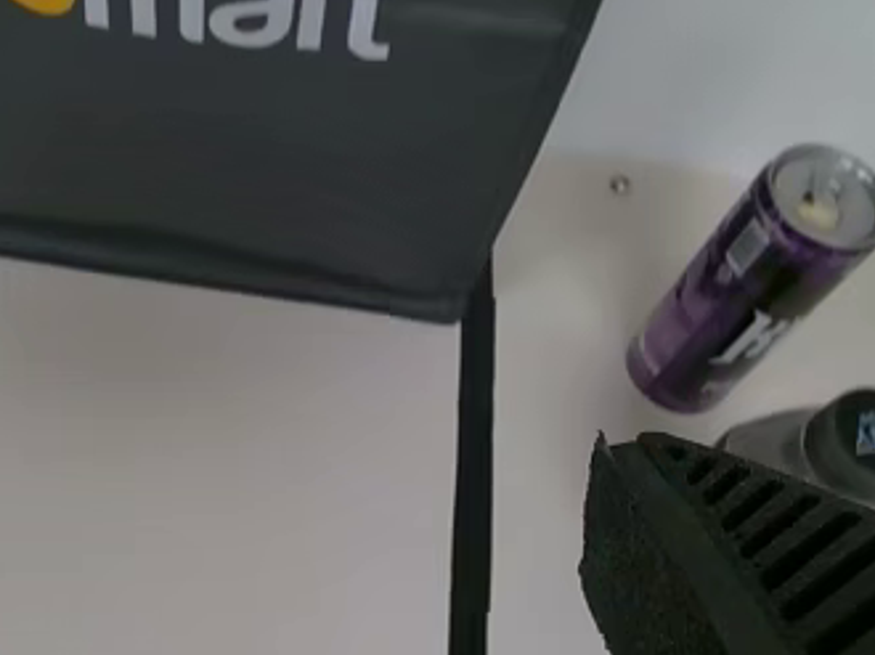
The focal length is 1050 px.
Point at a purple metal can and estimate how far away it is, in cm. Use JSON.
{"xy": [815, 213], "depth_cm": 43.2}
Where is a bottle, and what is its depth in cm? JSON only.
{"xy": [863, 446], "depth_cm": 36.4}
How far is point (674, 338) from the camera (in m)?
0.516
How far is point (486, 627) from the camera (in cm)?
48.8
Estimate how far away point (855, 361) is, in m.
0.587
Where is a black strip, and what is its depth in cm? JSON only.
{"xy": [473, 499], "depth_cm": 51.8}
